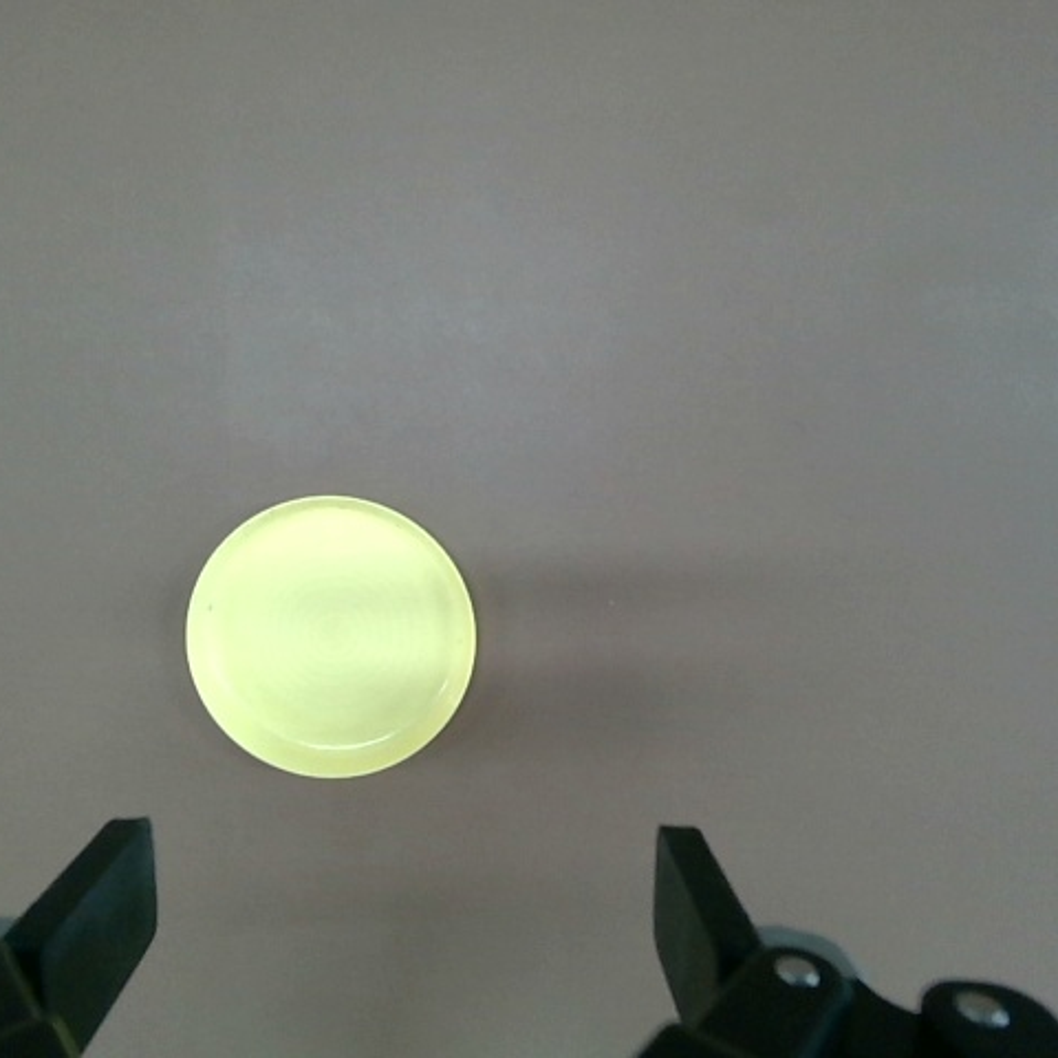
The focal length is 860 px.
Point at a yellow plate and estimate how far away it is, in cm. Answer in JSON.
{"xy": [333, 635], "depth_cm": 56.2}
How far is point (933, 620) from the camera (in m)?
0.57
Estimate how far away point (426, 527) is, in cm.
55.9
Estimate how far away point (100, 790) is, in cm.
57.2
